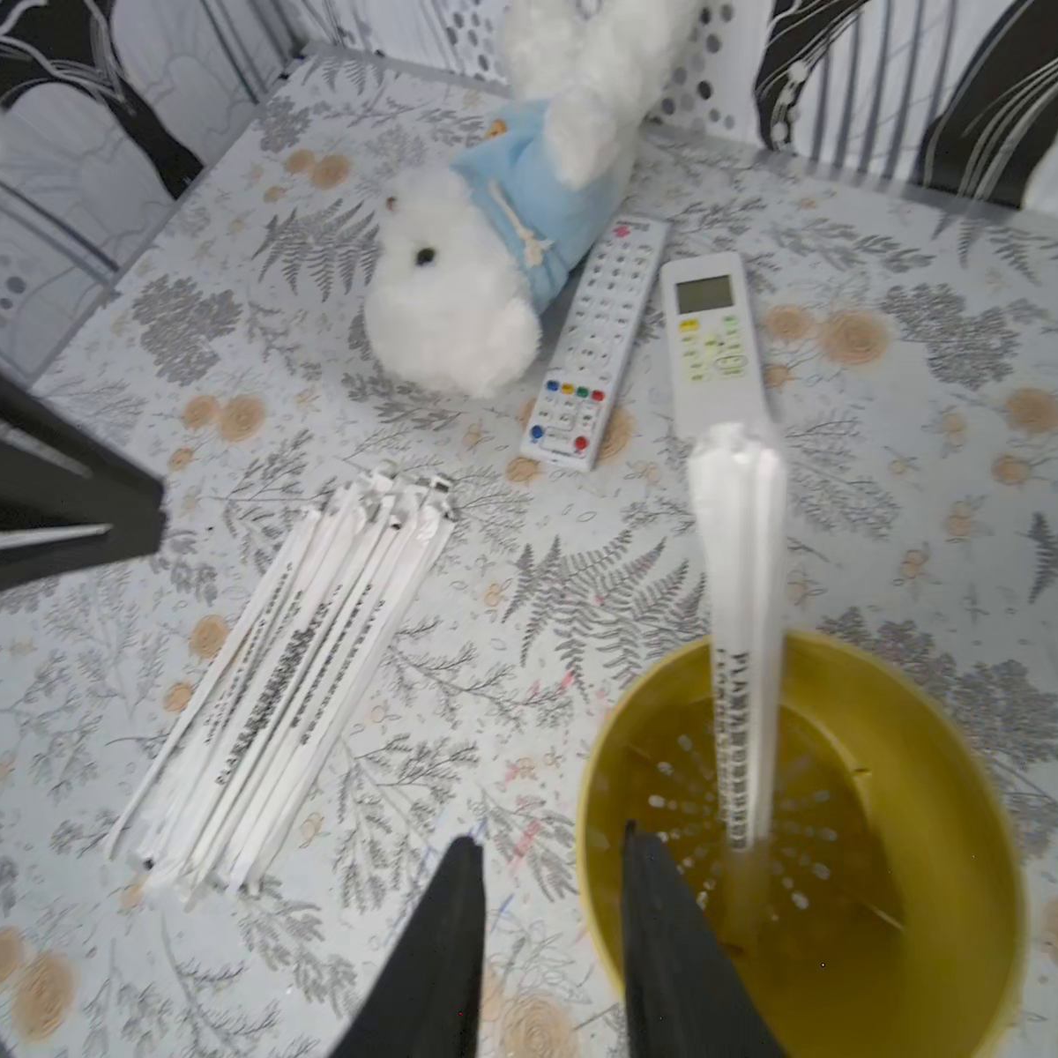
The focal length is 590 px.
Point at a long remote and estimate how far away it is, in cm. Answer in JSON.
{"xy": [593, 346], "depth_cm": 39.1}
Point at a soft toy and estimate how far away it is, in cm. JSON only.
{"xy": [488, 229], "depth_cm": 34.8}
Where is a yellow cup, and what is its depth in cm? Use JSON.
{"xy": [946, 1008], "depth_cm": 15.9}
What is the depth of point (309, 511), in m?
0.400
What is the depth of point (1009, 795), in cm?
28.2
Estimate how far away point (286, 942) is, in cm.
32.4
